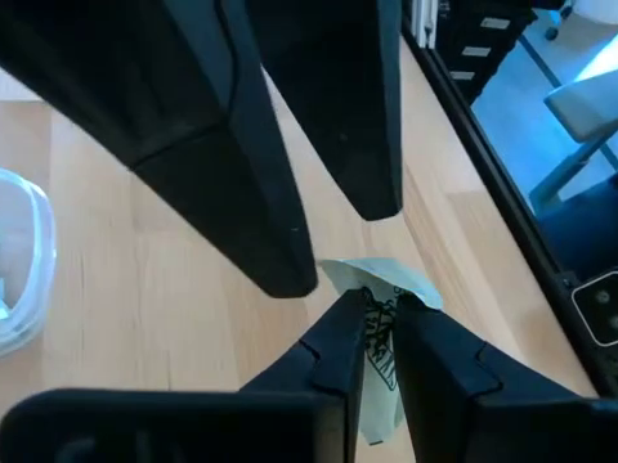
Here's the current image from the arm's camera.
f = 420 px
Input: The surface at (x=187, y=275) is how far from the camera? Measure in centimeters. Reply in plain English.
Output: Approximately 25.3 centimetres.
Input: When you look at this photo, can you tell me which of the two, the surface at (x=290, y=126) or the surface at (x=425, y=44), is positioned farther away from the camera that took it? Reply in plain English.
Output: I'd go with the surface at (x=425, y=44).
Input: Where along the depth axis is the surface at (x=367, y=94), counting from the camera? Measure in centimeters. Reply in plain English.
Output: The surface at (x=367, y=94) sits about 9.9 centimetres away.
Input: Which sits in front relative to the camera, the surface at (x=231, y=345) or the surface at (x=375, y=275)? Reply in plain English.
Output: Looks like the surface at (x=375, y=275).
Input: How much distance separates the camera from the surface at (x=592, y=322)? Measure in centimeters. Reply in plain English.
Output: Depth: 27.8 centimetres.
